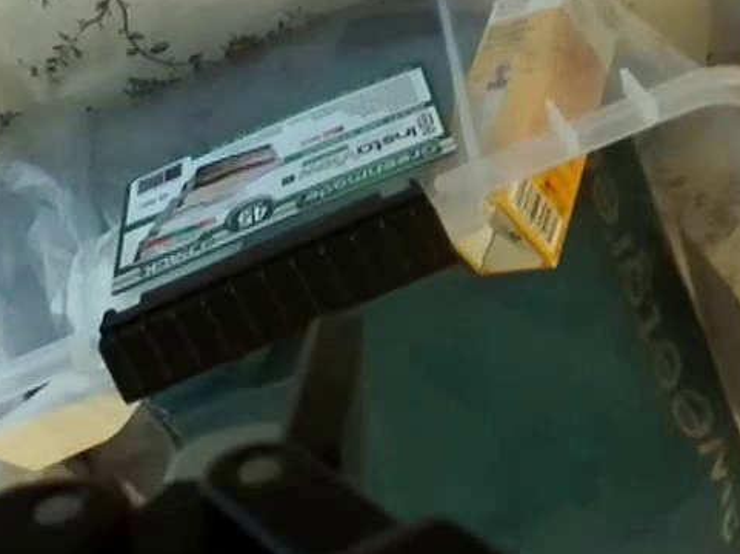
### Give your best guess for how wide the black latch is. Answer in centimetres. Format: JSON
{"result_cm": 3.4}

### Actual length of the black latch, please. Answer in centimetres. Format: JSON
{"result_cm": 12.5}

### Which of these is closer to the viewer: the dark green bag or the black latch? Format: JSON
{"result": "black latch"}

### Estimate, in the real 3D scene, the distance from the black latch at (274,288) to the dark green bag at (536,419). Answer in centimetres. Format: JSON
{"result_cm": 18.3}

